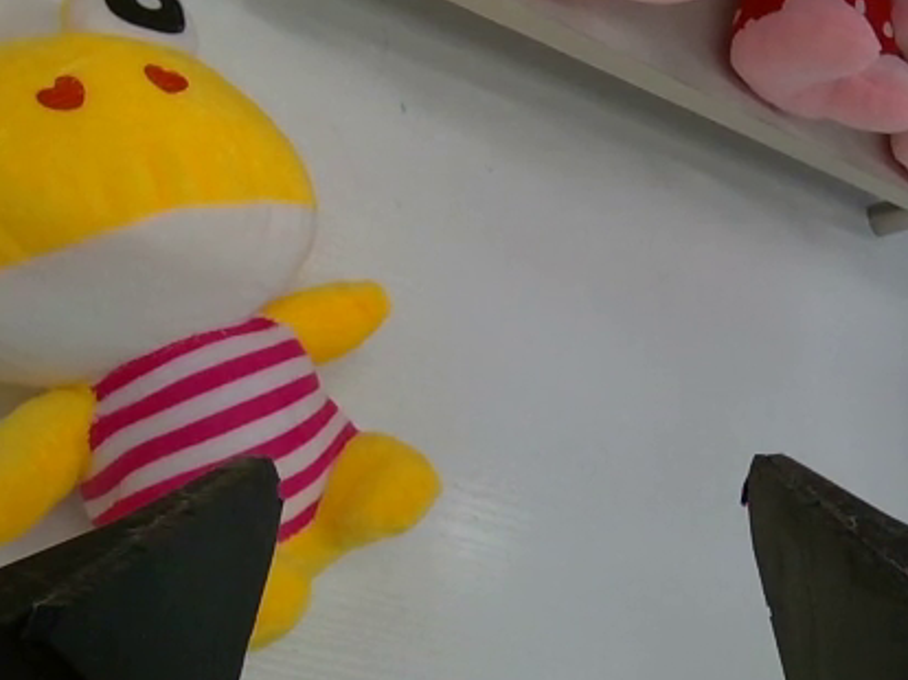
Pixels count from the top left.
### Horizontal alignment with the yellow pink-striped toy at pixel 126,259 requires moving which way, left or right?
From the hand's current position, the yellow pink-striped toy at pixel 126,259 is to the left.

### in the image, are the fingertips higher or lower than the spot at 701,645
The fingertips are higher in the image.

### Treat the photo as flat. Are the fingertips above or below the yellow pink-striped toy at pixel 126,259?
In the photo, the fingertips are below the yellow pink-striped toy at pixel 126,259.

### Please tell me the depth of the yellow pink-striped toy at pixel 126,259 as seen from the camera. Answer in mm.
Measured from the camera, the yellow pink-striped toy at pixel 126,259 is 216 mm away.

